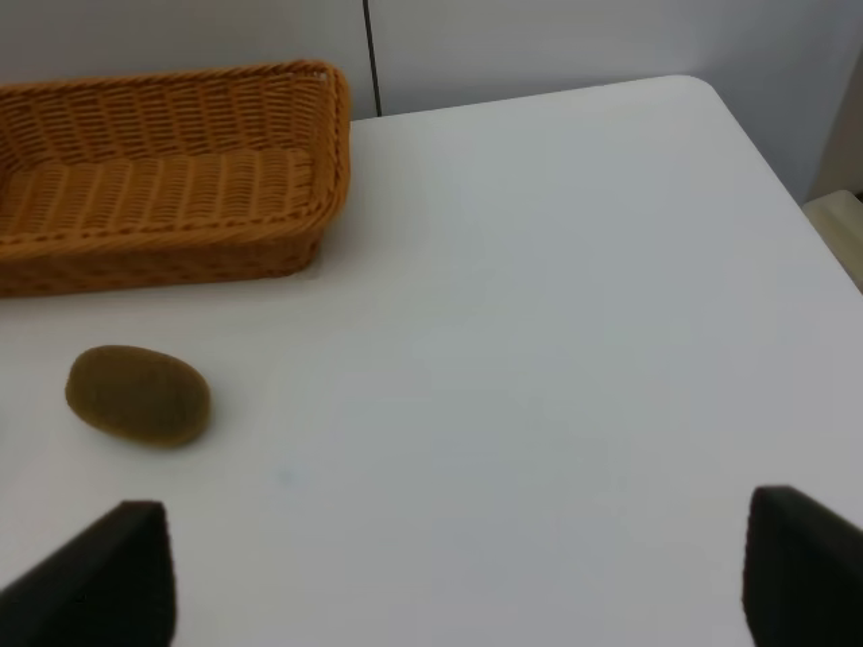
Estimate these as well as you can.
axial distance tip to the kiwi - 28.6 centimeters
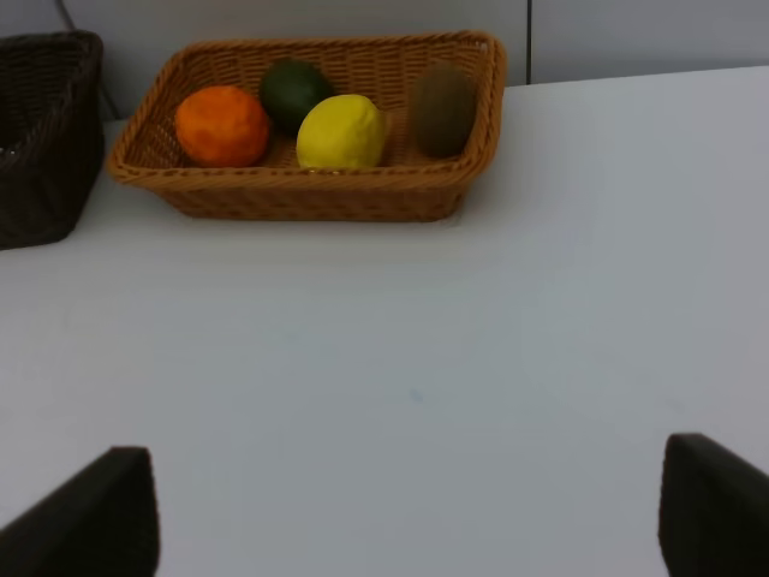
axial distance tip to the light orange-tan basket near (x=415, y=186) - 38.2 centimeters
